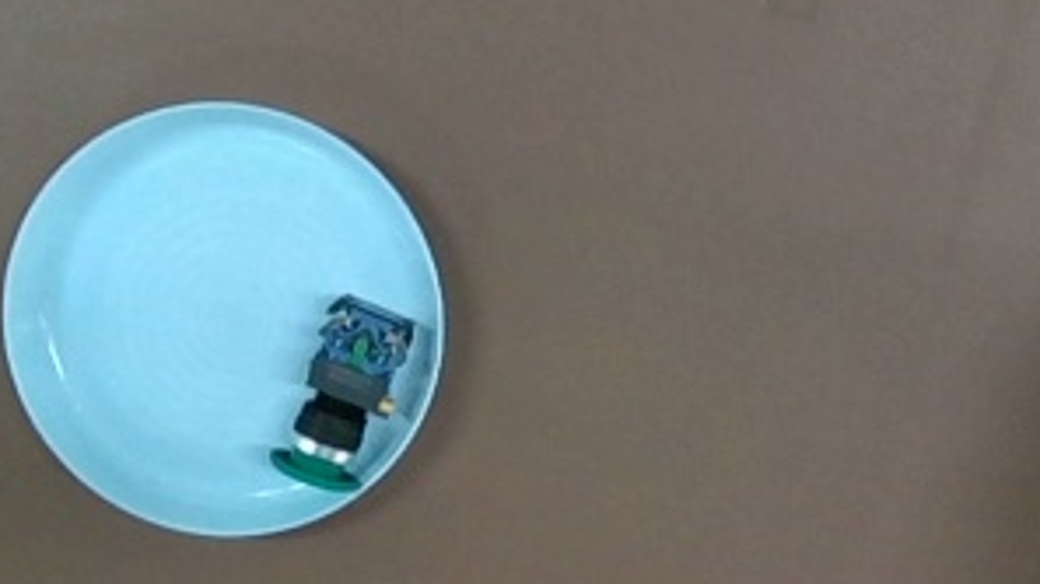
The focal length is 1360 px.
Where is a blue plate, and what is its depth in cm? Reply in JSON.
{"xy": [180, 264], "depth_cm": 58.1}
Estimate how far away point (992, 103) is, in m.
0.585
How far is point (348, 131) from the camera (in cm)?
57.8
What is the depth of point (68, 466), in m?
0.574
